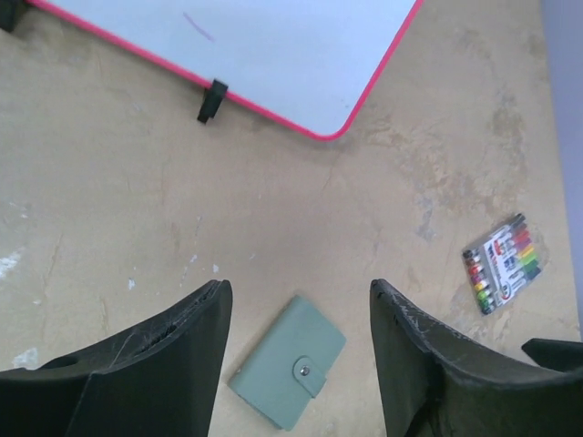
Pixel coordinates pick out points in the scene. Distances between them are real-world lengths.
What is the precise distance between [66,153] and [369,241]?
11.94 inches

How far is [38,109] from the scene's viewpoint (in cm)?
31.3

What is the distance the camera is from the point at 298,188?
40.9 cm

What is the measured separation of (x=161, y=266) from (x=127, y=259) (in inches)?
1.09

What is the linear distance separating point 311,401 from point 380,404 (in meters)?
0.092

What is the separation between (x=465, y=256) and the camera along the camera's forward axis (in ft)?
1.685

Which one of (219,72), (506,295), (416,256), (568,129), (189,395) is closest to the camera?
(189,395)

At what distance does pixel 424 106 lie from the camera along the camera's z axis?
508mm

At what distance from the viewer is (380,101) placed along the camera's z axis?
0.473 meters

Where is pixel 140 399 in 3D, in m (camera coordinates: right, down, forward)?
(-0.027, 0.033, 0.073)

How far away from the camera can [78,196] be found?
1.046ft

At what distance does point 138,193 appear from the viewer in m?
0.339

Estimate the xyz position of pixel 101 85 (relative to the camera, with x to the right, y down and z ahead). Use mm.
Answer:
(-156, -110, 334)

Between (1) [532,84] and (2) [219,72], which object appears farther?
(1) [532,84]

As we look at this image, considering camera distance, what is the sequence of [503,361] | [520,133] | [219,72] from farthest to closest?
1. [520,133]
2. [219,72]
3. [503,361]

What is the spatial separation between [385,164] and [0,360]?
0.401 meters

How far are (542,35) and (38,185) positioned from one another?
80.1 cm

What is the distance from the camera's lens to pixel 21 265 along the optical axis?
298mm

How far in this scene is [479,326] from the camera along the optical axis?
51.7cm

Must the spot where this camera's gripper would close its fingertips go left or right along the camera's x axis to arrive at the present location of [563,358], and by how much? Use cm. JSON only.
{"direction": "right", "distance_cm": 17.9}

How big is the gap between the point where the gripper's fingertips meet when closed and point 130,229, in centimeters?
23.0

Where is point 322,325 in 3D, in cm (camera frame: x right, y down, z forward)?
(3.2, 10.7, 38.8)

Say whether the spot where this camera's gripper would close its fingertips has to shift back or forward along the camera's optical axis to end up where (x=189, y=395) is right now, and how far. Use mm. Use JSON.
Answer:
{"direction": "back", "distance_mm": 49}

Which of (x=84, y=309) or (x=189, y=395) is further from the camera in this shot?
(x=84, y=309)

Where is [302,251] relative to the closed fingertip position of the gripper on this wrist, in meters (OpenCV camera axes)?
(0.009, 0.008, 0.256)

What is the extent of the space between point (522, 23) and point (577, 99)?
16.6 cm

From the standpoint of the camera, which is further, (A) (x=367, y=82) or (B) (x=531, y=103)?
(B) (x=531, y=103)
